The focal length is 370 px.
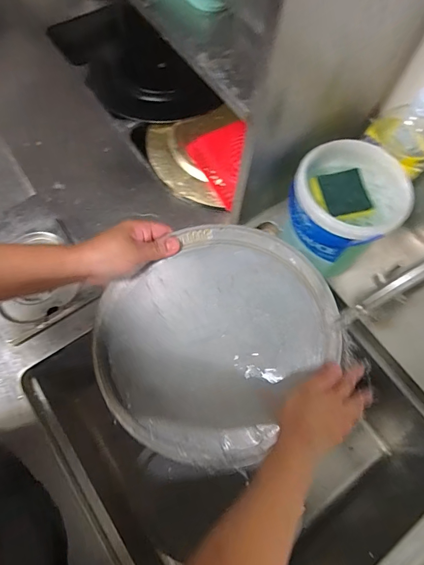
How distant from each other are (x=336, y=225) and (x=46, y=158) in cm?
56.7

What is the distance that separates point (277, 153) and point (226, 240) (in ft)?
0.598

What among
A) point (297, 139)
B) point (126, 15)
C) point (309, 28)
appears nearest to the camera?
point (309, 28)

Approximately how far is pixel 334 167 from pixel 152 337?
1.259 feet

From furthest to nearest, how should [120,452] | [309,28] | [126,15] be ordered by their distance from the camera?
[126,15]
[120,452]
[309,28]

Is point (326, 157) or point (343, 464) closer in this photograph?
point (326, 157)

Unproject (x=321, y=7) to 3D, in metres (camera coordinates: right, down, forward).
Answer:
(0.107, -0.270, 0.369)

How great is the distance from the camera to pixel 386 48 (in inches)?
19.26

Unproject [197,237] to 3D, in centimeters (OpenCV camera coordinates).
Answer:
(-1.7, -5.4, 44.8)

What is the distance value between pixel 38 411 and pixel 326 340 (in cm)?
43.7

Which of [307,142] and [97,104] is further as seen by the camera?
[97,104]

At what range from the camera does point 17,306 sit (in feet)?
1.983

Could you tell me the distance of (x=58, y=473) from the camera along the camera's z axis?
0.548 m

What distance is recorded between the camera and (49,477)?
0.543m

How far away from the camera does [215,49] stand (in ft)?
1.633

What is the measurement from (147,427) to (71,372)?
30.3cm

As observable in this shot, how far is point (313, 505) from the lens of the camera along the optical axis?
2.537 feet

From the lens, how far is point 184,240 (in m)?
0.447

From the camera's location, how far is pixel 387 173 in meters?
0.572

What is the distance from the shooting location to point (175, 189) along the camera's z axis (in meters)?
0.704

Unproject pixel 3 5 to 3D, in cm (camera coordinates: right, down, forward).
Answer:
(-55.5, -73.7, 99.7)

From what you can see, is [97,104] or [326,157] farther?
[97,104]

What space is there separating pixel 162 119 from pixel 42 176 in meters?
0.261
